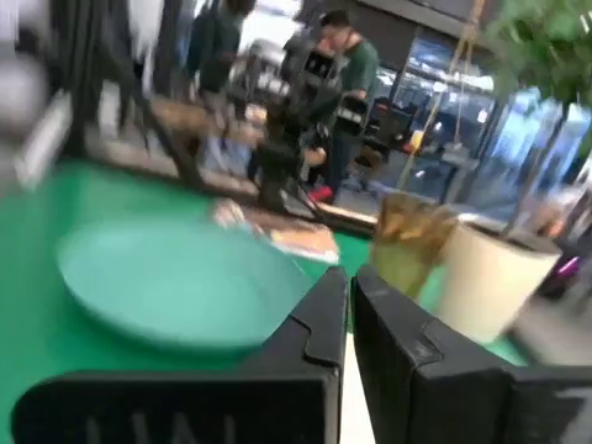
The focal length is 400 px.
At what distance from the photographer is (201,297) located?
1.535 feet

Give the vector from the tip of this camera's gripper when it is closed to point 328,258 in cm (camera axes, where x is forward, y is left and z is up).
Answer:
(57.4, -4.0, -4.3)

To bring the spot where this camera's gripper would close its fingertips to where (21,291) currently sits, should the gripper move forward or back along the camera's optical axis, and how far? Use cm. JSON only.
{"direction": "forward", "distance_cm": 28.9}

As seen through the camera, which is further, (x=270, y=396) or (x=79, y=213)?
(x=79, y=213)

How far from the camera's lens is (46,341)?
1.137 ft

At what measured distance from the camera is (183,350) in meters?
0.360

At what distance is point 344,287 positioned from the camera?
8.8cm

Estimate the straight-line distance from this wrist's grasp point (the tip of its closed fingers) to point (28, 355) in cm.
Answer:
33.0

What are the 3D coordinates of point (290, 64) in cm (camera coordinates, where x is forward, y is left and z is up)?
(58.1, 0.7, 22.8)

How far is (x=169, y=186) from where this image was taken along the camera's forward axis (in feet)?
2.677

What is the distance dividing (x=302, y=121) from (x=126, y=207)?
324 millimetres

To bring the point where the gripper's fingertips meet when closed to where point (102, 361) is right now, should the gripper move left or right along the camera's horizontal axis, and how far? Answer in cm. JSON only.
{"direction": "left", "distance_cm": 17.7}

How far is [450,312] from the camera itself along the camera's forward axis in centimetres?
56.3

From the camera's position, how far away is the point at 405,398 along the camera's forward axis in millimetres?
60

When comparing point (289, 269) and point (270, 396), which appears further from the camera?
point (289, 269)

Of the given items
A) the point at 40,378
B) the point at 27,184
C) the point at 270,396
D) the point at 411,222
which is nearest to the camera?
the point at 270,396

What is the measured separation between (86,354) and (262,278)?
0.238 m

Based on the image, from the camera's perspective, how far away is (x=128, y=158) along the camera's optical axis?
0.850 m

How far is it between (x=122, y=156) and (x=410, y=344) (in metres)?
0.893

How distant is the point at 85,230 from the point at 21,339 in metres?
0.231

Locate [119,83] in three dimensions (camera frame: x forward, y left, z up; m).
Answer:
(0.793, 0.342, 0.270)

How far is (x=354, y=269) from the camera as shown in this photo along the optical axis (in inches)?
27.20

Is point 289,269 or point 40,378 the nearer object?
point 40,378

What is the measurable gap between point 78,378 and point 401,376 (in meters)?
0.044

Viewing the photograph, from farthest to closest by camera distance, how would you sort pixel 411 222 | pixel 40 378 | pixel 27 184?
1. pixel 27 184
2. pixel 411 222
3. pixel 40 378

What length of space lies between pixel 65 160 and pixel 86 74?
16.4 cm

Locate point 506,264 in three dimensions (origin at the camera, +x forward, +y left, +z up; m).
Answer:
(0.482, -0.263, -0.053)
